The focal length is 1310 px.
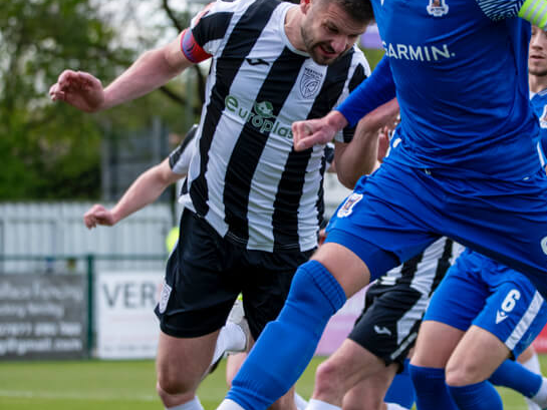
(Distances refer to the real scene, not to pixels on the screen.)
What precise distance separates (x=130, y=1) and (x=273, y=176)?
30.6 metres

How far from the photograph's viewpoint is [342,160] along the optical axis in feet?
18.8

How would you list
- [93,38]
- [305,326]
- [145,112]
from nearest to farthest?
[305,326]
[93,38]
[145,112]

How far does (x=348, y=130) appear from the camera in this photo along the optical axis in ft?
18.0

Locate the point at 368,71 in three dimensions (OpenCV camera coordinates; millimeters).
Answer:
(412, -578, 5656)

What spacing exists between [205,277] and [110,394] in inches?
335

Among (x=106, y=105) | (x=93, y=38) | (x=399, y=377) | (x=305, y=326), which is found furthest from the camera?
(x=93, y=38)

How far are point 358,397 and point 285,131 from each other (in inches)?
63.1

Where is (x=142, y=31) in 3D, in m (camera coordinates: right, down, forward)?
(-3.71, -4.92, 37.37)

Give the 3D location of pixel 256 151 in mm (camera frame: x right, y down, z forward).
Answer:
(-71, -224, 5541)

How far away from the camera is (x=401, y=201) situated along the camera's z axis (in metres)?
4.76

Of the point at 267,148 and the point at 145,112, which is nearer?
the point at 267,148

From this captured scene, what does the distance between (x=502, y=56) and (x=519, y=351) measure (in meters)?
1.98

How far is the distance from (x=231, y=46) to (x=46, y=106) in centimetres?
3703

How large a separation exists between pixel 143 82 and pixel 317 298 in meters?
1.50

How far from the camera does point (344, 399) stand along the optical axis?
253 inches

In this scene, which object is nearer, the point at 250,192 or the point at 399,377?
the point at 250,192

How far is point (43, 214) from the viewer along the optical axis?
3373 cm

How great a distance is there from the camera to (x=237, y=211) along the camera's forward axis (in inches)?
218

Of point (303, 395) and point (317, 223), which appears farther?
point (303, 395)

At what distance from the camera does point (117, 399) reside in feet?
43.1

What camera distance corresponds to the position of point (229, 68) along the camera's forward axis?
5531 millimetres

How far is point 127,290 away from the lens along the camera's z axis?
765 inches
